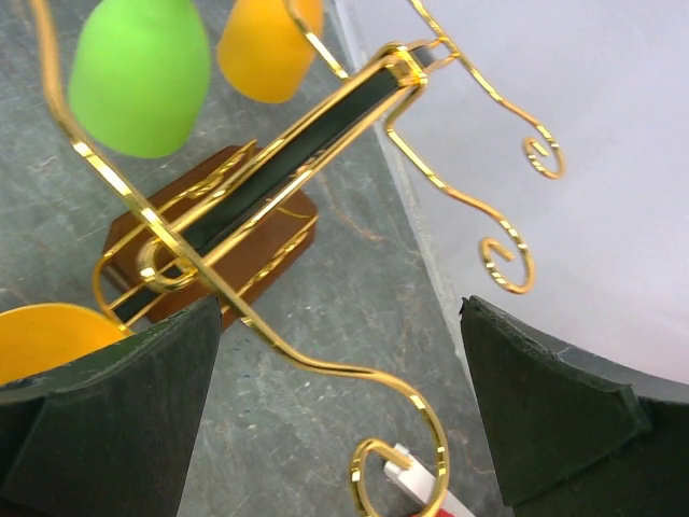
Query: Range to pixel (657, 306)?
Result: Pixel (657, 306) sits 37.5 cm from the camera.
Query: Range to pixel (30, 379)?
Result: Pixel (30, 379) sits 7.9 cm from the camera.
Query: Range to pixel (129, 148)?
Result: Pixel (129, 148) sits 28.4 cm from the camera.
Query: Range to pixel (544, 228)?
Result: Pixel (544, 228) sits 44.2 cm from the camera.
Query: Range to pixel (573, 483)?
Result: Pixel (573, 483) sits 7.8 cm from the camera.
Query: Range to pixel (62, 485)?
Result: Pixel (62, 485) sits 6.8 cm from the camera.
